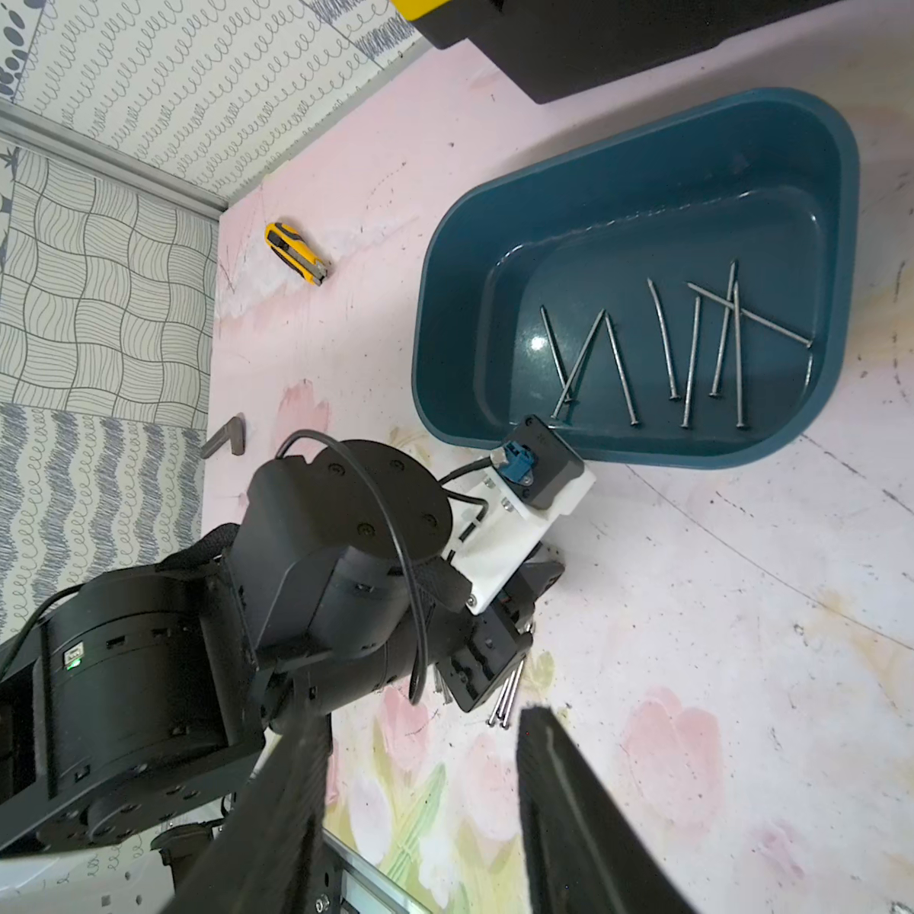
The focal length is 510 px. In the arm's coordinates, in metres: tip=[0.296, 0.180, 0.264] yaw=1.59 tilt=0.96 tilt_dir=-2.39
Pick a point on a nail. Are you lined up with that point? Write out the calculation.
Nail: pixel (648, 280)
Where the gripper would land if it went straight down: (745, 623)
Error right in the picture: about -0.031 m
Error up in the picture: about 0.191 m
Picture right, in the arm's axes = (cos(yaw), sin(yaw)) = (cos(1.59), sin(1.59)) = (-0.019, 1.000)
Picture up, in the arm's axes = (-sin(yaw), cos(yaw)) = (-1.000, -0.019)
Move = error right * picture right + error up * picture up = -0.031 * (-0.019, 1.000) + 0.191 * (-1.000, -0.019) = (-0.190, -0.035) m
Target = tip + move = (0.296, 0.180) + (-0.190, -0.035) = (0.106, 0.145) m
Length of the move = sqrt((-0.190)^2 + (-0.035)^2) = 0.193 m
Lined up (within 0.02 m)? 0.193 >= 0.02, so no
